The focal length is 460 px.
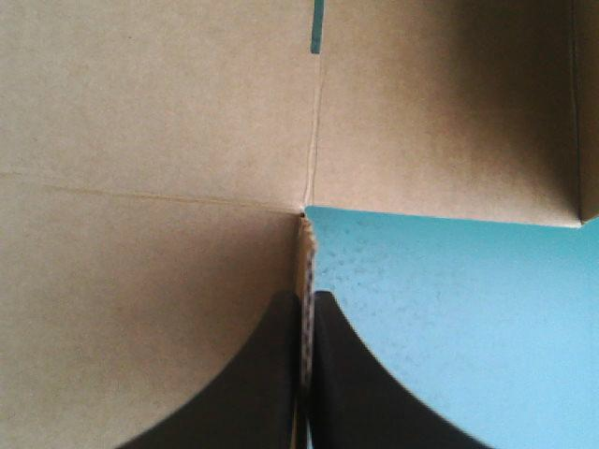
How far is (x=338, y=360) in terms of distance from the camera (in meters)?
0.085

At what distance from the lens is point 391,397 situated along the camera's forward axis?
0.074 m

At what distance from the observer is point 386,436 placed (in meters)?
0.062

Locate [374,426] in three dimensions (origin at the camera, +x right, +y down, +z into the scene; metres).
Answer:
(0.011, 0.031, 0.065)

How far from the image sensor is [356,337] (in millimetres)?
93

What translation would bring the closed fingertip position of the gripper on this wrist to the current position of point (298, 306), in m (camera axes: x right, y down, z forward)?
(-0.001, -0.008, -0.013)

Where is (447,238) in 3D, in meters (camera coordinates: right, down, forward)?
(0.096, 0.023, 0.299)

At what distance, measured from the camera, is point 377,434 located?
0.062 m

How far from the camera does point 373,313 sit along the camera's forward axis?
0.906ft

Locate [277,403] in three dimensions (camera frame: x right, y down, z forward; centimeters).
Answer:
(-0.3, 3.1, 7.1)

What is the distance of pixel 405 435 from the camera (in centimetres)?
6.2

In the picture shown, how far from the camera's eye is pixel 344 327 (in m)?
0.097

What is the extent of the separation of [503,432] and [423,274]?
0.369ft

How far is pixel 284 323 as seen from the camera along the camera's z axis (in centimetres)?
9.9

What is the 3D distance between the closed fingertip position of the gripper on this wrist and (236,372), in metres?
0.043

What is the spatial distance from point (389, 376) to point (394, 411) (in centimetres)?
1.2

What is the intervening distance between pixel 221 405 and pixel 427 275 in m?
0.241

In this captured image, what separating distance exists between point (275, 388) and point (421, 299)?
23.2cm

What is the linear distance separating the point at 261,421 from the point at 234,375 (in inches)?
0.60

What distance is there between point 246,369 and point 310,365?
0.019 m

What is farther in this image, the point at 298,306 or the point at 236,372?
the point at 298,306
